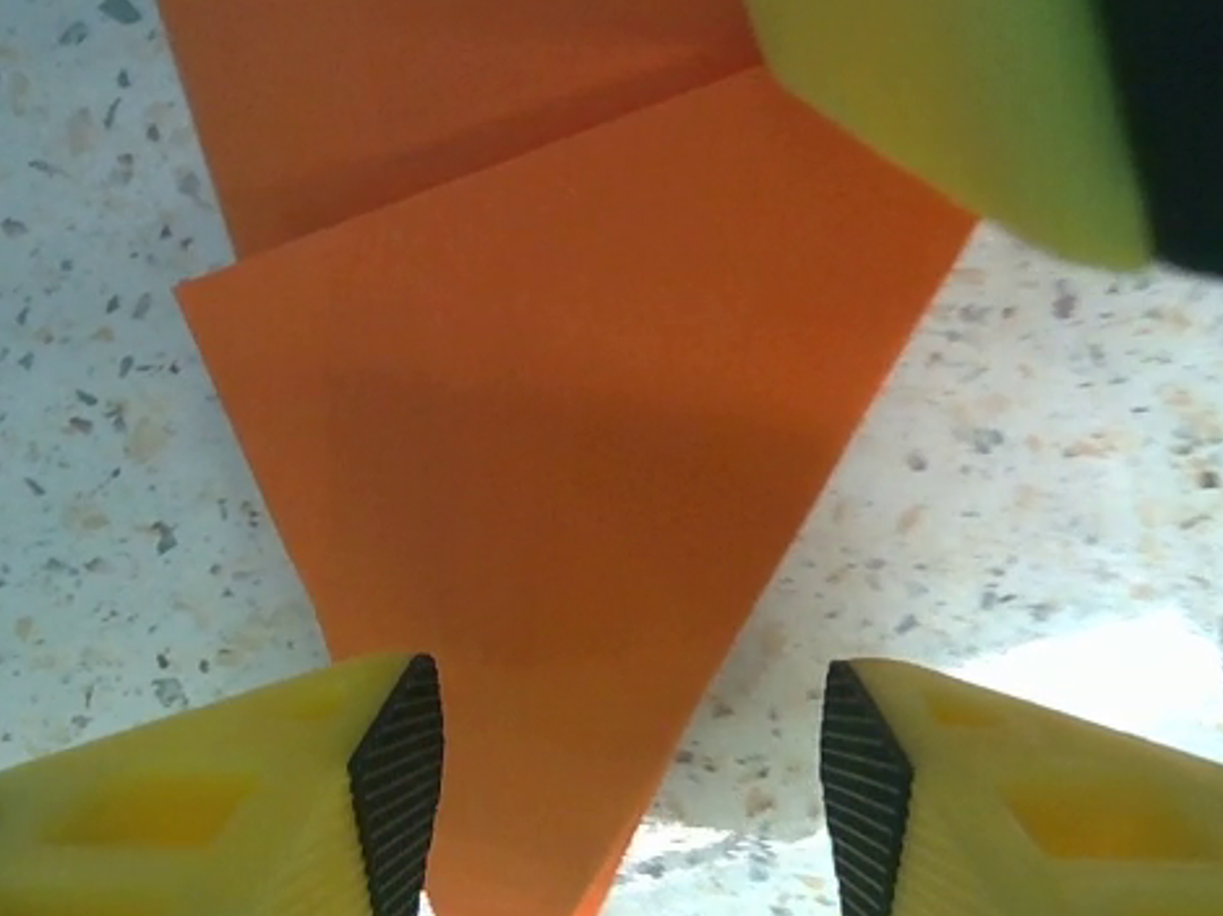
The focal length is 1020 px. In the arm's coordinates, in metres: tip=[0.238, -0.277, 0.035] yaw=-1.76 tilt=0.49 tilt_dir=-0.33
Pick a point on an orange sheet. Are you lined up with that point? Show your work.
Orange sheet: at (546, 400)
Spot straight below the gripper: (617, 632)
Gap right in the image ≈ -0.008 m
Gap up in the image ≈ 0.027 m
Image right, in the arm's axes = (cos(yaw), sin(yaw)) = (cos(-1.76), sin(-1.76)) = (-0.188, -0.982)
Image up, in the arm's axes = (-sin(yaw), cos(yaw)) = (0.982, -0.188)
Move = gap right × image right + gap up × image up = -0.008 × (-0.188, -0.982) + 0.027 × (0.982, -0.188) = (0.028, 0.003) m
New position = tip + move = (0.238, -0.277) + (0.028, 0.003) = (0.266, -0.274) m
Distance to move = √(0.028² + 0.003²) = 0.028 m
Lined up (within 0.02 m)? 0.028 ≥ 0.02, so no
